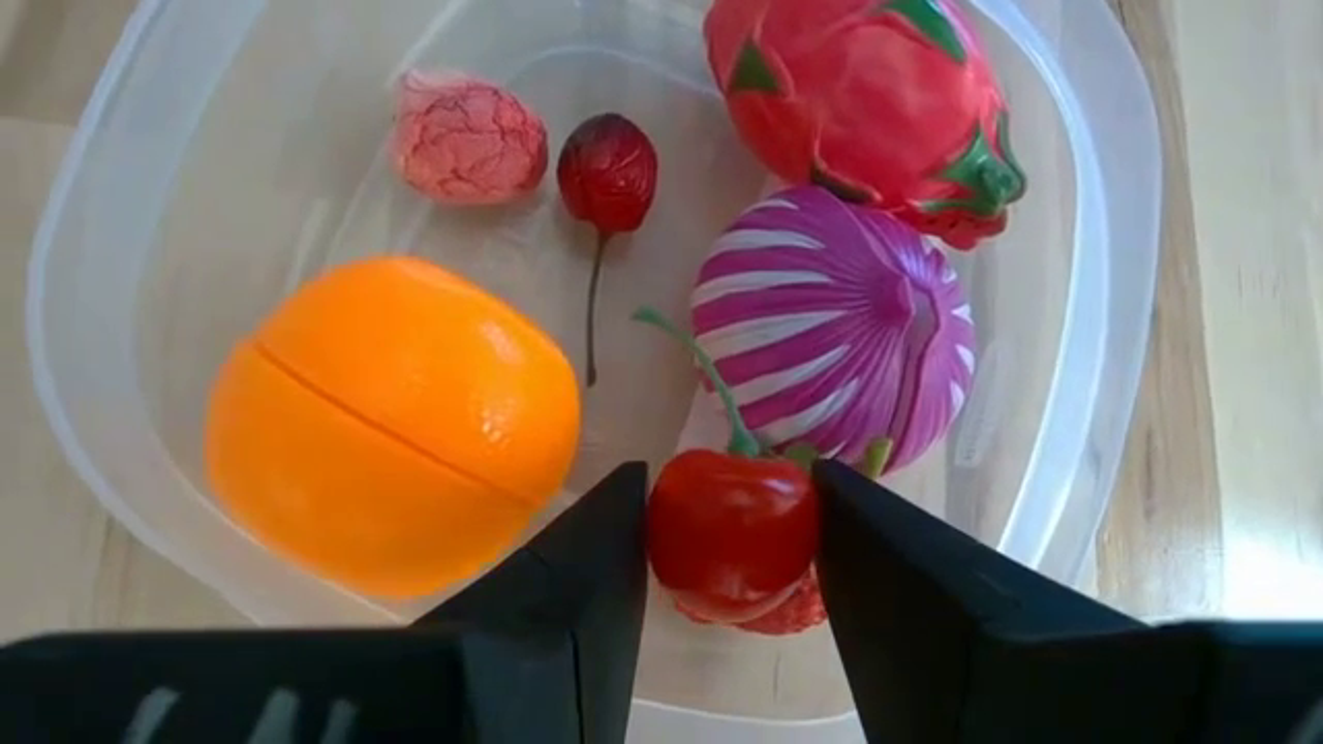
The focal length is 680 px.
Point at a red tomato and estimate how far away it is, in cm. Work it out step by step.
Location: (732, 505)
Opposite edges: (721, 620), (741, 456)
Apparent size = √((741 - 721)² + (620 - 456)²) = 165 px
True size ≈ 2.4 cm
Depth = focal length · true size / apparent size = 680 · 2.4 / 165 = 9.9 cm
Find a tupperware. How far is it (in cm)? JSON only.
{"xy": [232, 189], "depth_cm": 13.6}
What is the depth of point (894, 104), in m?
0.12
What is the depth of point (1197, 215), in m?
0.20
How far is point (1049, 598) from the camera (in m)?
0.06
